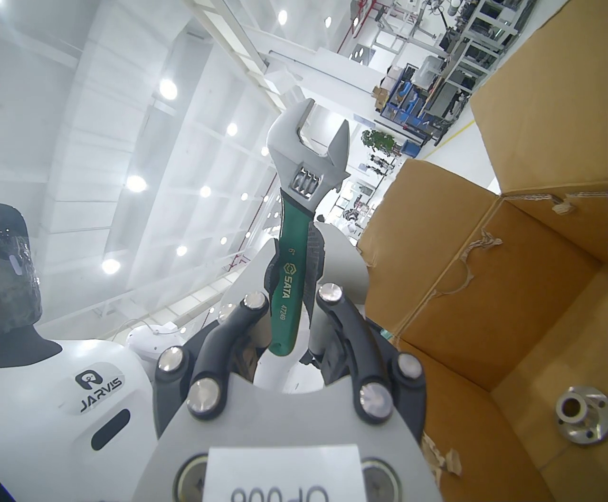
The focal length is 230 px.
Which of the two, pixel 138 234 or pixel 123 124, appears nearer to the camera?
pixel 123 124

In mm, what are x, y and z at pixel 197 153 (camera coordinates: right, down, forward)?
(-1691, -1566, 3930)

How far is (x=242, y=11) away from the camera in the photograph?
325.5 cm

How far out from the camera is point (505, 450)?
0.657 feet

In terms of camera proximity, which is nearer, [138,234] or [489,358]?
[489,358]

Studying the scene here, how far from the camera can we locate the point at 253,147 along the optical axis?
5.16 metres

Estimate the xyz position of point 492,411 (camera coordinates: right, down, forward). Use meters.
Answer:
(0.244, 0.206, 0.252)

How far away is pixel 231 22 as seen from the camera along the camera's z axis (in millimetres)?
2924

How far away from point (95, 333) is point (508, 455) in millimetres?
5587

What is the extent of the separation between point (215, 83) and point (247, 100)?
84.4 centimetres

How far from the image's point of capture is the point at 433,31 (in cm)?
424.1

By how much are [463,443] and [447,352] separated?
0.12m

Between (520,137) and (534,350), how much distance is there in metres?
0.26

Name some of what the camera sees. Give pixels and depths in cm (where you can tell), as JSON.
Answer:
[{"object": "box", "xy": [476, 284], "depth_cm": 27.4}, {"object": "wrench", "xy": [307, 161]}]

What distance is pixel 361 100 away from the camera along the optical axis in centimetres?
449.0

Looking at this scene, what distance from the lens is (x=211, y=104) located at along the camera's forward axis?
3705 millimetres

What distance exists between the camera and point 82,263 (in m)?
3.27
